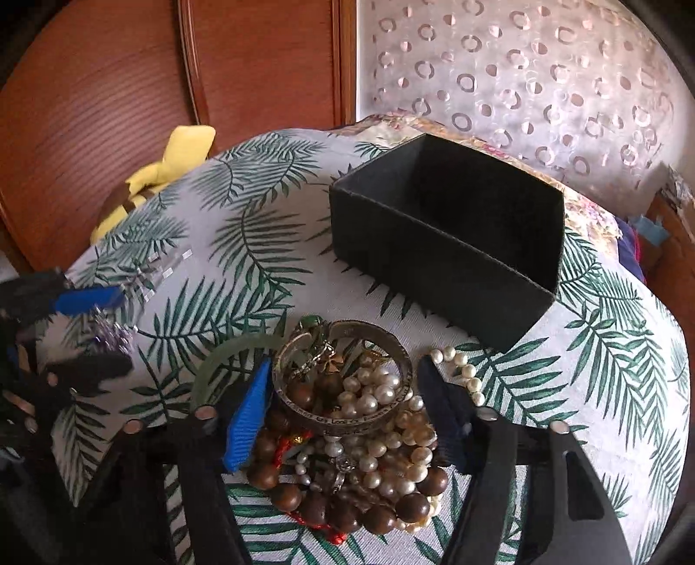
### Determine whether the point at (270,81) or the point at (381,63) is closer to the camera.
The point at (270,81).

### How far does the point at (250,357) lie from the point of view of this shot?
13.9 centimetres.

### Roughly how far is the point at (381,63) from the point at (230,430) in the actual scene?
233.9 centimetres.

